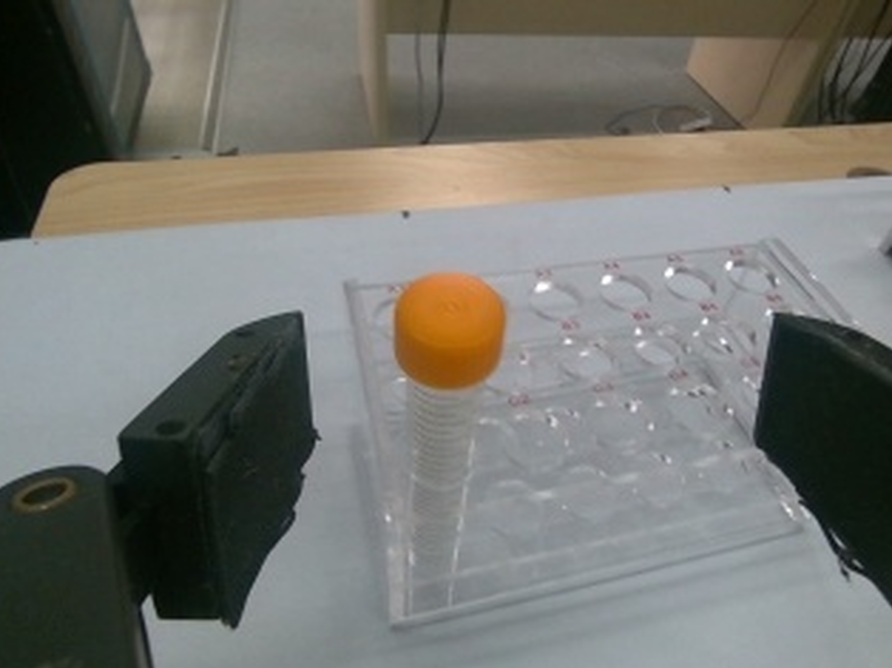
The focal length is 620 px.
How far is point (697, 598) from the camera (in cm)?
20.3
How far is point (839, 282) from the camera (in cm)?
32.6
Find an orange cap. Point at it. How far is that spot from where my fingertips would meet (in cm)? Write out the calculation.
Where the fingertips would meet: at (526, 352), depth: about 11.2 cm
Orange cap: at (447, 305), depth: about 11.3 cm
Ahead = object depth - fingertip depth = 11.3 - 11.2 = 0.1 cm
Right of the fingertips: about -1.4 cm
Down from the fingertips: about -0.8 cm
Distance = sqrt(ahead^2 + right^2 + down^2) = sqrt(0.1^2 + (-1.4)^2 + (-0.8)^2) = 1.6 cm
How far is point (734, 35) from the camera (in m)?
1.52
